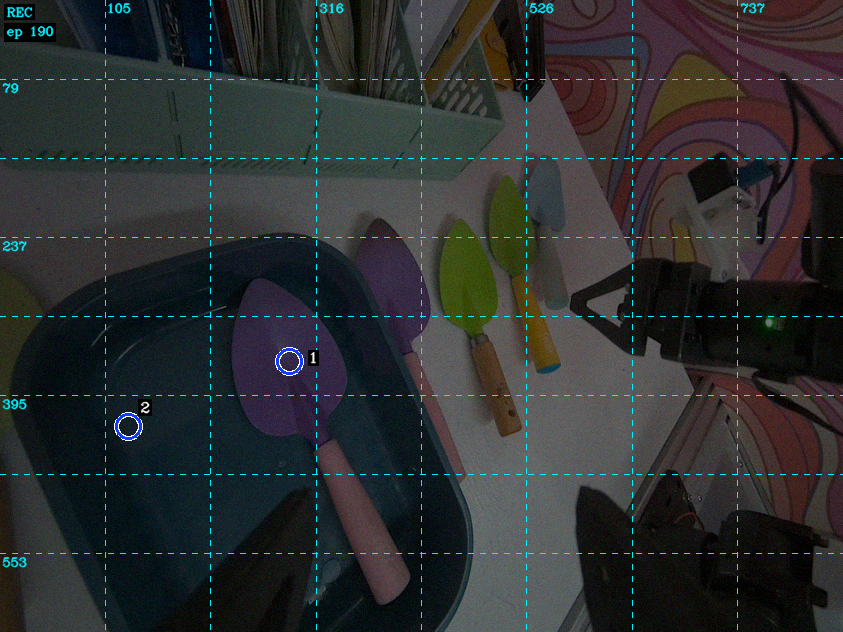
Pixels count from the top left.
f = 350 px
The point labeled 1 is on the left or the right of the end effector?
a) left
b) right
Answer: a)
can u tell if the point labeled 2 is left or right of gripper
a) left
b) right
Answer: a)
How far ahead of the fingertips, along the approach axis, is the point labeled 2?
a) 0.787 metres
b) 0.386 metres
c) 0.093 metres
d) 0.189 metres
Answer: c)
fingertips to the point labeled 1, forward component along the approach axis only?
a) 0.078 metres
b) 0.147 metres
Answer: b)
